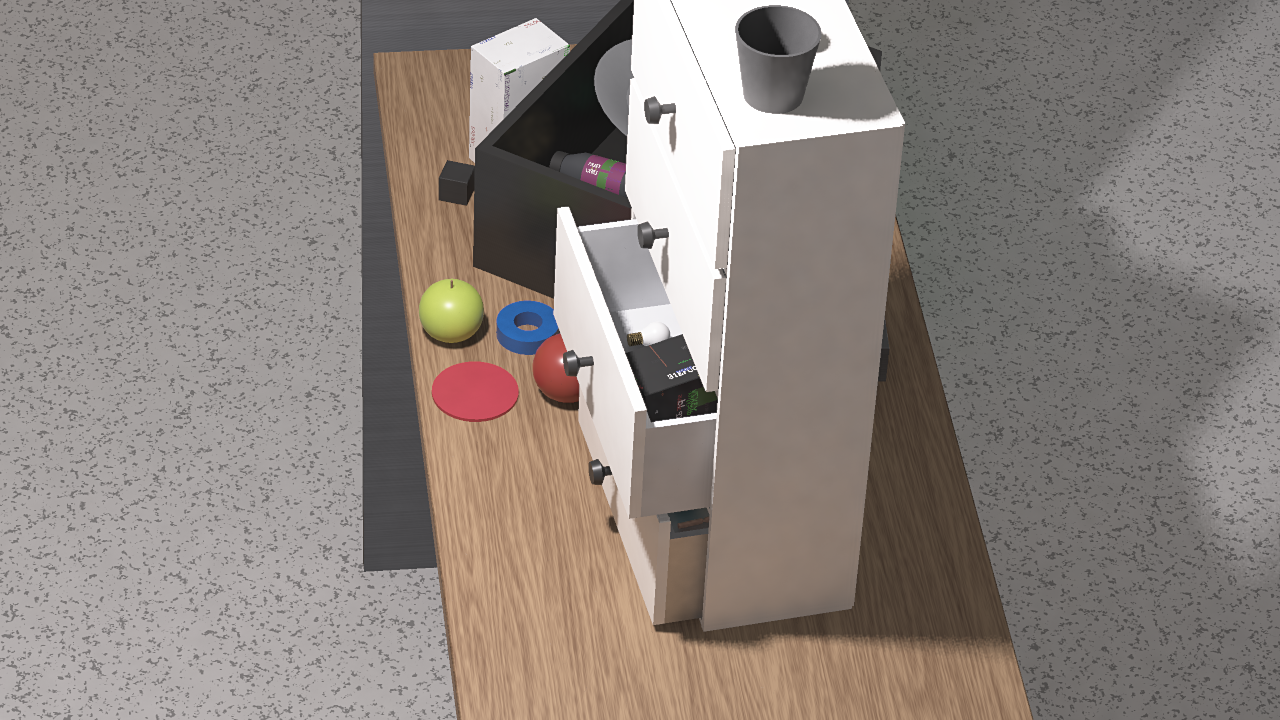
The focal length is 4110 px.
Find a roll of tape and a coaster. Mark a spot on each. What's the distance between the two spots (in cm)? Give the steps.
Roll of tape: pixel (525, 317), depth ≈ 455.1 cm
Coaster: pixel (475, 391), depth ≈ 446.6 cm
Gap in the image plane ≈ 9.6 cm
Depth gap = 455.1 - 446.6 = 8.5 cm
Total distance = √(gap in the image plane² + depth gap²) = √(9.6² + 8.5²) = 12.8 cm
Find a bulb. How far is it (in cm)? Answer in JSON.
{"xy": [649, 335], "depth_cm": 426.6}
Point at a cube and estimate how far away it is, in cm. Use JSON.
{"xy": [456, 183], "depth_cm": 469.2}
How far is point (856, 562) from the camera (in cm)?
419.9
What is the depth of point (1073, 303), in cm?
604.3
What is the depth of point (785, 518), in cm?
413.1
